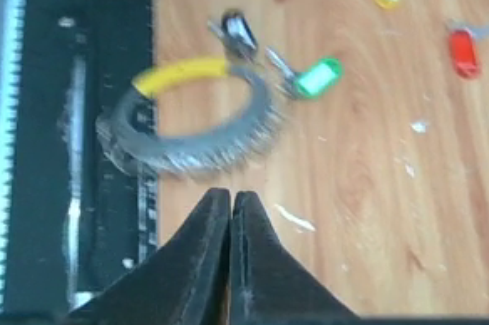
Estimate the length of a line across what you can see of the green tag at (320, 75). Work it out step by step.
Physical size ≈ 4.5 cm
Opposite edges: (299, 93), (337, 62)
Size in the image = √((337 - 299)² + (93 - 62)²) = 49 px
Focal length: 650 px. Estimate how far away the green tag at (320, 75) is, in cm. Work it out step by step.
Distance = focal length × physical size / size in the image = 650 × 4.5 / 49 = 59.7 cm
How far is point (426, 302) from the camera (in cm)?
51.2
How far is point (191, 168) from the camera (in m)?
0.542
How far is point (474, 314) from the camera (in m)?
0.511
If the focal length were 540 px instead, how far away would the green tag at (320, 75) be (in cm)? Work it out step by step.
Distance = focal length × physical size / size in the image = 540 × 4.5 / 49 = 49.6 cm
